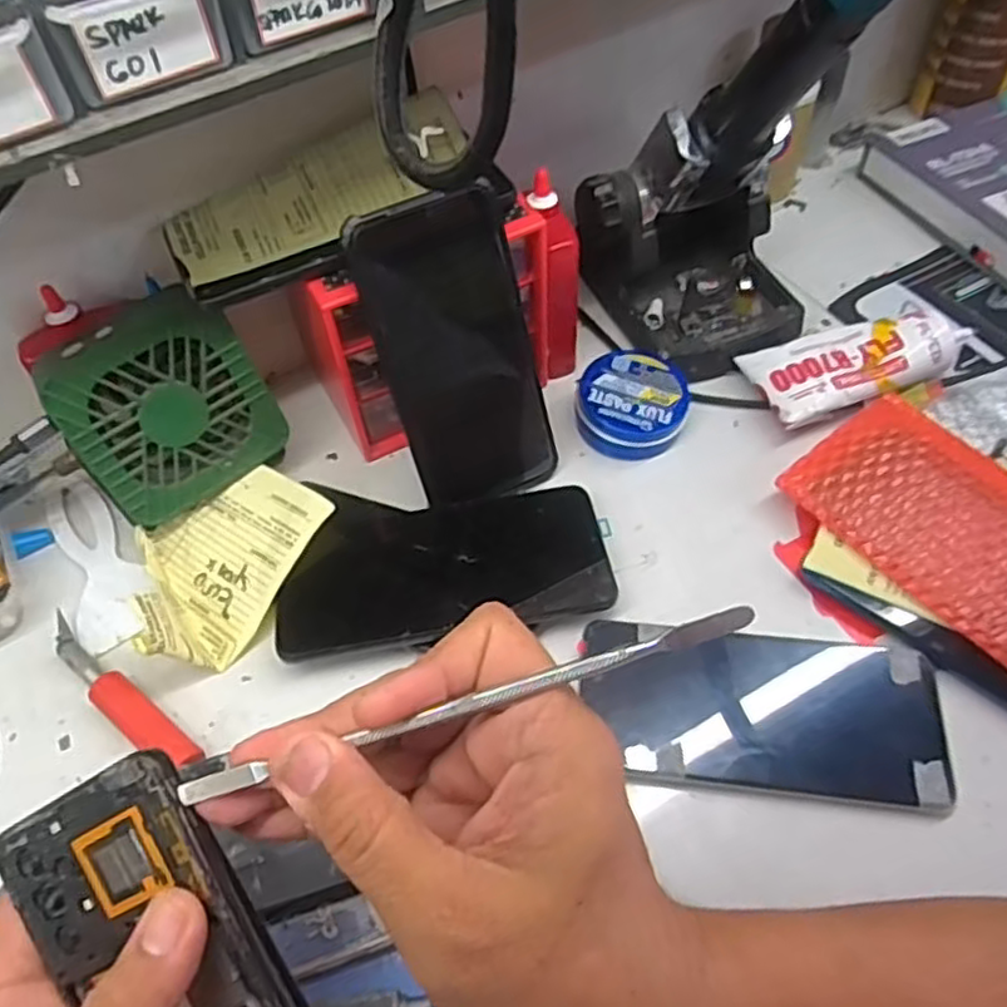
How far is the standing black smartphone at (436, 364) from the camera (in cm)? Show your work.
Edge pixels: (415, 198), (499, 497)
Actual size across the line of sight ≈ 15.7 cm
Size in pixels = √((499 − 415)² + (497 − 198)²) = 311 px
Focal length ≈ 810 px
Distance from the camera = focal length × actual size ÷ size in pixels = 810 × 15.7 ÷ 311 = 40.9 cm
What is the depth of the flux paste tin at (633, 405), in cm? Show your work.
Edge pixels: (575, 402), (691, 402)
Actual size across the line of sight ≈ 6.8 cm
Size in pixels = 691 − 575 = 116 px
Distance from the camera = focal length × actual size ÷ size in pixels = 810 × 6.8 ÷ 116 = 47.5 cm
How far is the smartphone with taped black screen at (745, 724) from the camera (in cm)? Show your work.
Edge pixels: (577, 692), (945, 729)
Actual size across the line of sight ≈ 16.7 cm
Size in pixels = √((945 − 577)² + (729 − 692)²) = 370 px
Distance from the camera = focal length × actual size ÷ size in pixels = 810 × 16.7 ÷ 370 = 36.6 cm
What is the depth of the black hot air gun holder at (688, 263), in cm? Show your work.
Edge pixels: (587, 287), (787, 288)
Actual size across the line of sight ≈ 12.2 cm
Size in pixels = √((787 − 587)² + (288 − 287)²) = 200 px
Distance from the camera = focal length × actual size ÷ size in pixels = 810 × 12.2 ÷ 200 = 49.4 cm
